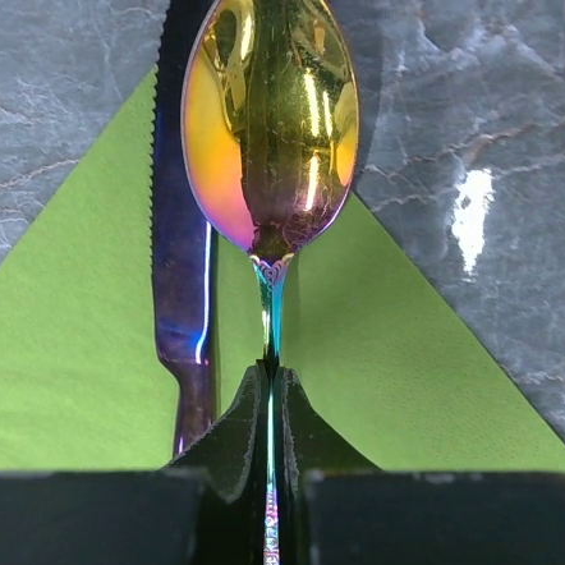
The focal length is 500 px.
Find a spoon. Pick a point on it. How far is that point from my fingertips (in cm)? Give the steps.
Where the fingertips would meet: pixel (273, 377), depth ≈ 14.9 cm
Spoon: pixel (270, 88), depth ≈ 10.9 cm
Ahead = object depth - fingertip depth = 10.9 - 14.9 = -4.0 cm
Right of the fingertips ≈ 0.0 cm
Down from the fingertips ≈ -6.9 cm
Straight-line distance = √(ahead² + right² + down²) = √((-4.0)² + 0.0² + (-6.9)²) = 8.0 cm
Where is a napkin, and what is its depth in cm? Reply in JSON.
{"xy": [47, 377], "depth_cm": 18.8}
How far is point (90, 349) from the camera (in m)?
0.178
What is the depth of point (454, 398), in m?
0.155
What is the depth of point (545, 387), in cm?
14.8
